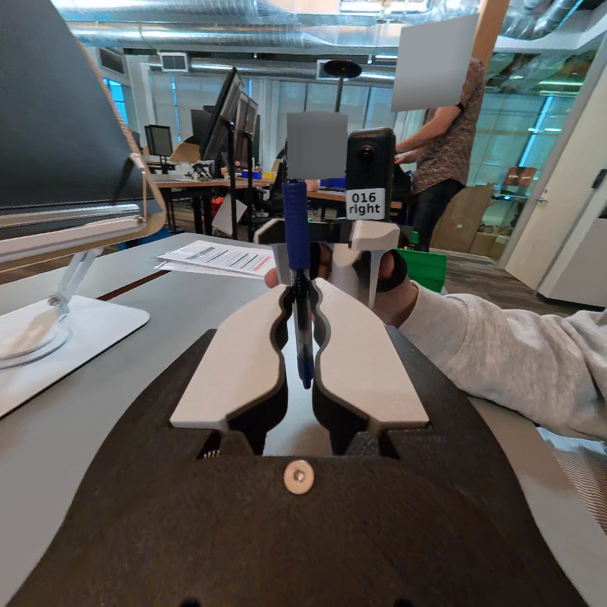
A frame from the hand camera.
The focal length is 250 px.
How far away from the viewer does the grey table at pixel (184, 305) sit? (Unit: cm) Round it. 41
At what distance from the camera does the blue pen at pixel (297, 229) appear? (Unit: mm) 115
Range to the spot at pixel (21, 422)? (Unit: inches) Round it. 8
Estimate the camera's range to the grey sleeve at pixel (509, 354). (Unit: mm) 278
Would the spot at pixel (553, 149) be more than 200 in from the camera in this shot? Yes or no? no
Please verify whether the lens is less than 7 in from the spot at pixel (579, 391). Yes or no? no
